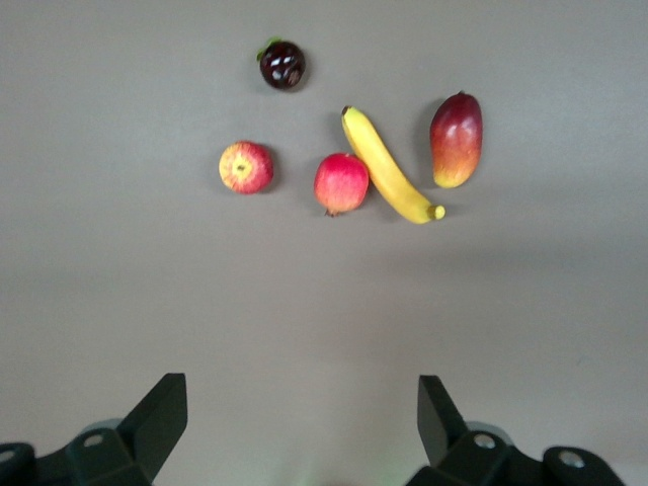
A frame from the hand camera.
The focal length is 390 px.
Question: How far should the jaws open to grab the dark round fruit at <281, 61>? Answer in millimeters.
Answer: 57 millimeters

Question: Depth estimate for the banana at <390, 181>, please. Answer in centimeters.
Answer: 53.4 centimeters

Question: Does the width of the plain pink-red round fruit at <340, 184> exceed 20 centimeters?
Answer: nope

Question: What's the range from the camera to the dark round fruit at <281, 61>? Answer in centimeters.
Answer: 50.1 centimeters

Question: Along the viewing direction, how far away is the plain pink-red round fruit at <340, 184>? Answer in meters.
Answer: 0.508 meters

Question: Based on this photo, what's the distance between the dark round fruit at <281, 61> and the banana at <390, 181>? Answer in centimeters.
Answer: 21.0 centimeters

